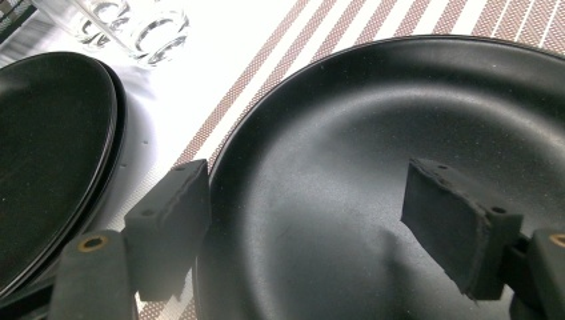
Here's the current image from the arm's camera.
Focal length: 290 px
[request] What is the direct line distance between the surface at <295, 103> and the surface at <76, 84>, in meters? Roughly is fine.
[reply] 0.18 meters
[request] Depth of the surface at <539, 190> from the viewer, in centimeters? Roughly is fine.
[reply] 13 centimeters
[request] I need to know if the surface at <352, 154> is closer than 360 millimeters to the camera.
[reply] yep
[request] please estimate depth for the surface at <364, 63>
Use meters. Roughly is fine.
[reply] 0.17 meters
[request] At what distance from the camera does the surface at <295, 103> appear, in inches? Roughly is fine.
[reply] 7 inches
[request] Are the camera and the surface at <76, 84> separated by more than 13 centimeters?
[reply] yep
